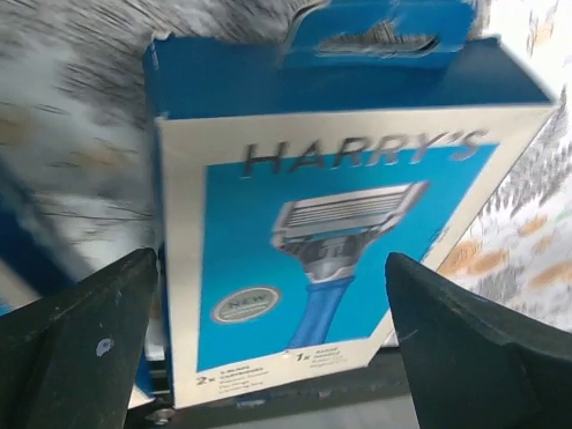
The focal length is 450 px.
Roughly how far is pixel 549,268 from pixel 296,111 in the actual scene?
A) 590 mm
B) 344 mm
B
Work out whether pixel 549,268 or pixel 327,87 is the more distant one.
A) pixel 327,87
B) pixel 549,268
B
Need to know if pixel 296,111 is further from the camera than pixel 346,382.
A) No
B) Yes
A
So how far away from us is pixel 46,141 in this picture?
A) 131 mm
B) 76 mm
A
